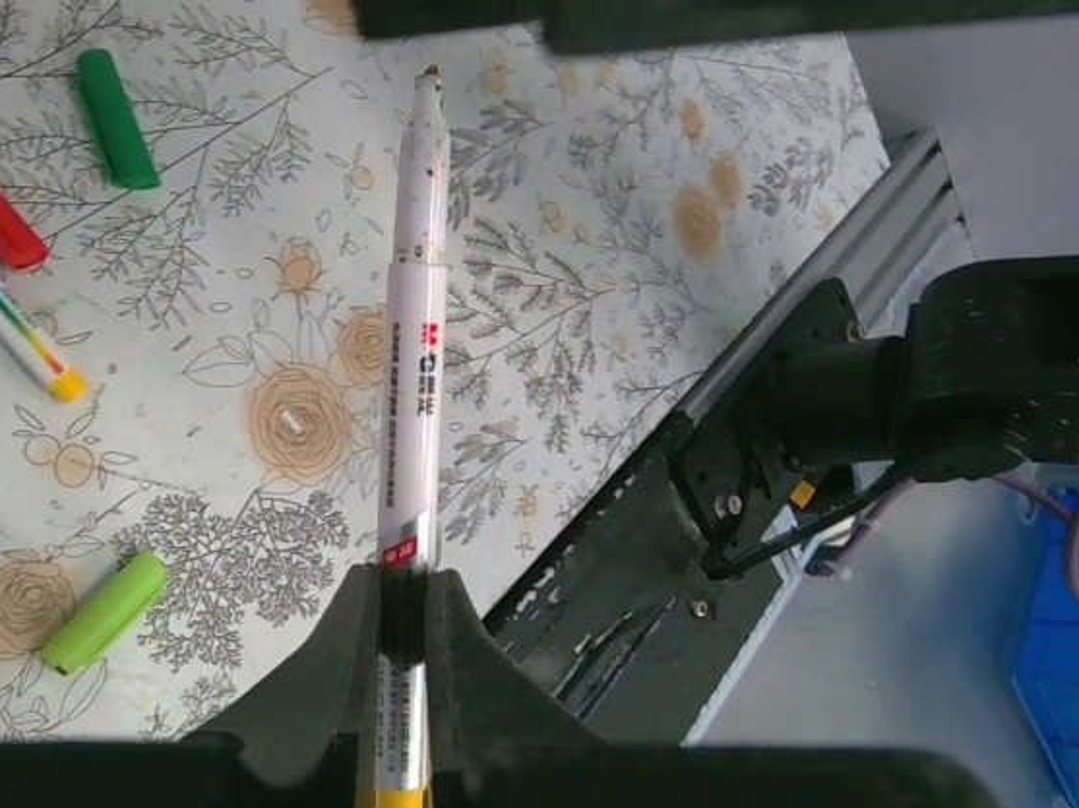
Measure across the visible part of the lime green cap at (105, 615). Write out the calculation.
Physical span ≈ 4.2 cm
Edge pixels: (51, 667), (162, 562)
Apparent span = √((162 − 51)² + (667 − 562)²) = 153 px
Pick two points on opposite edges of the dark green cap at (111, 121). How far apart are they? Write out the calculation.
Physical span ≈ 4.3 cm
Edge pixels: (84, 50), (137, 188)
Apparent span = √((137 − 84)² + (188 − 50)²) = 148 px
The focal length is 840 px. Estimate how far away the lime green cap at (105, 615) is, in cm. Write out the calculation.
Depth = focal length × physical span / apparent span = 840 × 4.2 / 153 = 23.1 cm
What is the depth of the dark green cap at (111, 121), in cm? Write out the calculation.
Depth = focal length × physical span / apparent span = 840 × 4.3 / 148 = 24.4 cm
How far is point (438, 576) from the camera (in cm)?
13.2
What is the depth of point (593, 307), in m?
0.386
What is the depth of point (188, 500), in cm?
26.9
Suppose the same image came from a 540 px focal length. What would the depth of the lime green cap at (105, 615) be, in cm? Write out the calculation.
Depth = focal length × physical span / apparent span = 540 × 4.2 / 153 = 14.8 cm
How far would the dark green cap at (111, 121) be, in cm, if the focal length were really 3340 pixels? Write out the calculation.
Depth = focal length × physical span / apparent span = 3340 × 4.3 / 148 = 97.0 cm
